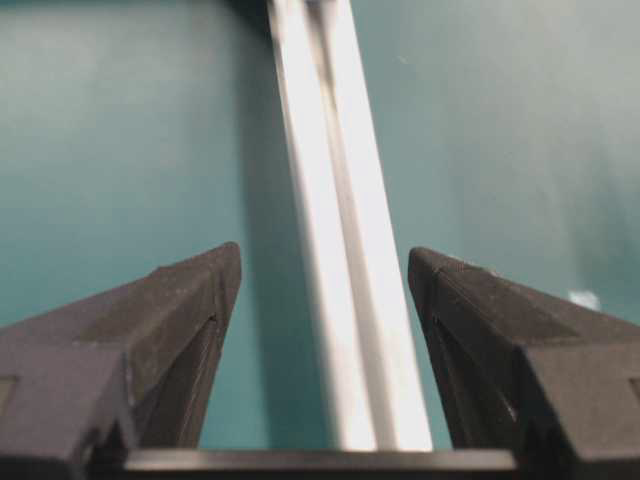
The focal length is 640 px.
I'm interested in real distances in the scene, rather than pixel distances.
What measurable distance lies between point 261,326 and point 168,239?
0.166 ft

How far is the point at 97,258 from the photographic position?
9.69 inches

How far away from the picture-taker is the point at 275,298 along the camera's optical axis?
0.809ft

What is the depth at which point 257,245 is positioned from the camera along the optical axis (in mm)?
254

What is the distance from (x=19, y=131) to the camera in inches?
10.32

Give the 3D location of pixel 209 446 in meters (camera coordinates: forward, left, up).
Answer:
(0.225, 0.035, -0.075)

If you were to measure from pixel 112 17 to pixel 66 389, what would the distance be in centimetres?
23.8

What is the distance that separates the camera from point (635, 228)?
27.2 centimetres

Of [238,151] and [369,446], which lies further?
[238,151]

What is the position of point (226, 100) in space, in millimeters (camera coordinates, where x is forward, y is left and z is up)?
(276, 36, 59)

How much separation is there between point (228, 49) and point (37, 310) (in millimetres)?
138

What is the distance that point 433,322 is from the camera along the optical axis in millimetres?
144

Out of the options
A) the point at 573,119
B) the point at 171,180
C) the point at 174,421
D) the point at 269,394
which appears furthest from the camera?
the point at 573,119

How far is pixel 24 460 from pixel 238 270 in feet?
0.28

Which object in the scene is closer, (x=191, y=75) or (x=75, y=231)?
(x=75, y=231)

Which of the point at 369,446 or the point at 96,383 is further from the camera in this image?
the point at 369,446

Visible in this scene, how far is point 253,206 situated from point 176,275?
131mm

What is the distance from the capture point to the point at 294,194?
25.1 cm

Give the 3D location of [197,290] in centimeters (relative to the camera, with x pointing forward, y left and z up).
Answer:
(12.4, 2.2, -1.1)

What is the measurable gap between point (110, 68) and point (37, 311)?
0.360 feet

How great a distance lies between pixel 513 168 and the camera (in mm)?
277

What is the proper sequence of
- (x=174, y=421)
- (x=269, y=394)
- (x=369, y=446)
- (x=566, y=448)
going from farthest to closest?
(x=269, y=394) > (x=369, y=446) > (x=174, y=421) > (x=566, y=448)

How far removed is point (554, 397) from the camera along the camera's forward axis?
0.09m
